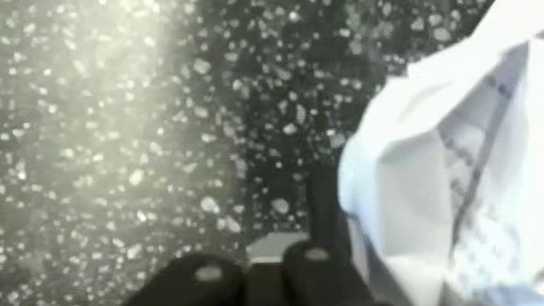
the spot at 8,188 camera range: 17.1 cm
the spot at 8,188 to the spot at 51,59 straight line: 3.3 cm
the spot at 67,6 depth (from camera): 15.8 cm
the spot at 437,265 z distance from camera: 12.8 cm
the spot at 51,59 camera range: 16.1 cm
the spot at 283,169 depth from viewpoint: 16.7 cm
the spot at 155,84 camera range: 16.2 cm
